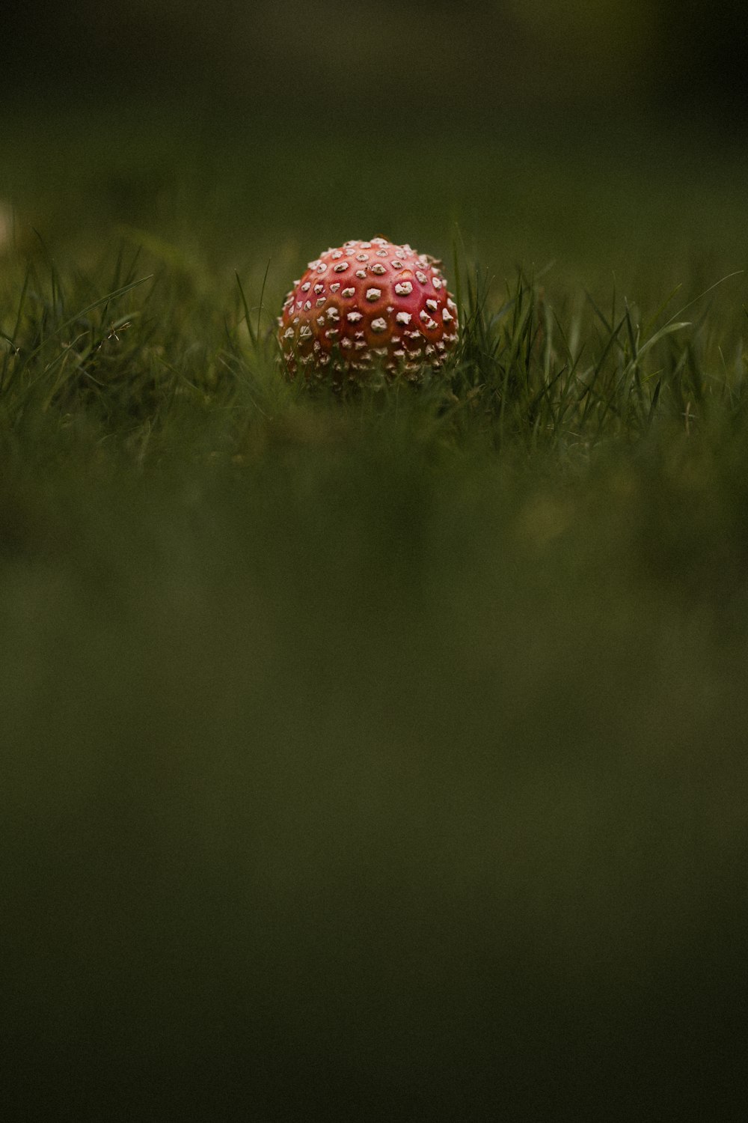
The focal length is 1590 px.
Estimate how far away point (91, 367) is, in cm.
64.1
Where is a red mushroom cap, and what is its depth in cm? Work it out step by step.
Position in the image: (368, 312)
Edge pixels: (278, 326), (453, 301)
Span in pixels = √((453 - 278)² + (326 - 301)²) = 177 px
True span ≈ 6.9 cm
Depth = focal length × true span / span in pixels = 1590 × 6.9 / 177 = 62.0 cm
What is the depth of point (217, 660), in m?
0.460
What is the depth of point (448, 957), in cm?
40.8
